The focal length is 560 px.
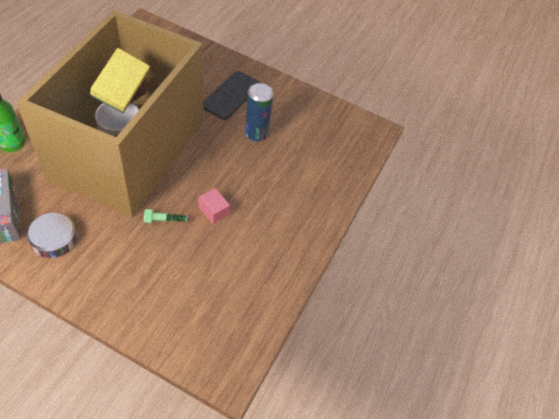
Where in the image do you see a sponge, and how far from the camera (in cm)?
[120,81], 105.1 cm

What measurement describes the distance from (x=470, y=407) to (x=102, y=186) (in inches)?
50.93

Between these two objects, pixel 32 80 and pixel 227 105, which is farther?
pixel 32 80

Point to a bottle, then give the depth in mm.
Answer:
(2, 121), 1101 mm

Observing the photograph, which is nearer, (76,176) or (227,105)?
(76,176)

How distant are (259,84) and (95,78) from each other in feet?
1.102

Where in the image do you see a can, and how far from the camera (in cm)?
(259, 111), 118.0 cm

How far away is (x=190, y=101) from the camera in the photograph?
3.799 feet

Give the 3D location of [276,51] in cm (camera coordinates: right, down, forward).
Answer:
(-1.3, -72.1, 254.3)

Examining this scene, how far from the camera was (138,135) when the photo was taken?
3.251 ft

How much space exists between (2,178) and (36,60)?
1.488 metres

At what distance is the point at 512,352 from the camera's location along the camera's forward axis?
182.3 cm

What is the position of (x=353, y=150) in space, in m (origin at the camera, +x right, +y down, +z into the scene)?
(0.171, -0.135, 1.280)

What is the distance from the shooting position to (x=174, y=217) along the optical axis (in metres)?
1.105

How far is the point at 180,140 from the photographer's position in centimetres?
119.4

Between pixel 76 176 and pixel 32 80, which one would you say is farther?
pixel 32 80

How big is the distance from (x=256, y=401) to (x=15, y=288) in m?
0.868

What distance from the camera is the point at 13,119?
1.120 metres

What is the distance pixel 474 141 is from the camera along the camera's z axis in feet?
7.721

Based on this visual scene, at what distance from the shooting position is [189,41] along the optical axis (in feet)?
3.607
